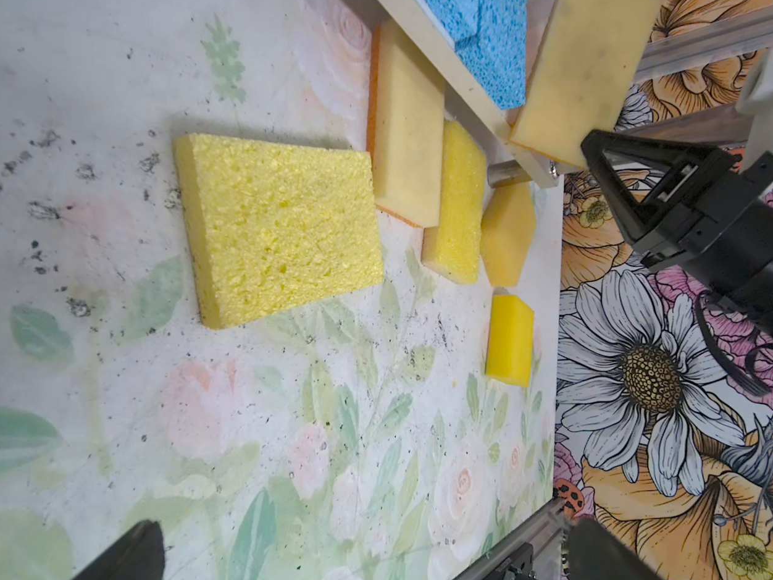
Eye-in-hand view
Does a band rising from the image's bottom edge touch the pale yellow sponge located at 281,223 before it touches the small yellow block located at 512,316?
a) no
b) yes
-> a
Moving from the bright yellow sponge located at 451,257 to the pale yellow sponge located at 281,223, does the horizontal pixel coordinate increase?
a) no
b) yes
-> a
Which would survive longer if the image were gradually cropped from the left: the bright yellow sponge located at 451,257 or the pale yellow sponge located at 281,223?
a) the pale yellow sponge
b) the bright yellow sponge
-> b
Measuring the gap starting at the gripper and ending at the small yellow block located at 512,316, which direction would the ruler point, from the camera's view, left or right?
a) right
b) left
-> a
With y growing downward, would a filter keeping objects whose y is greater than the y of the pale yellow sponge located at 281,223 keep the small yellow block located at 512,316?
a) yes
b) no
-> a
Which side of the small yellow block located at 512,316 do I put my fingers on to slide it closer to the gripper, left or right, in the camera view?
a) left
b) right
-> b
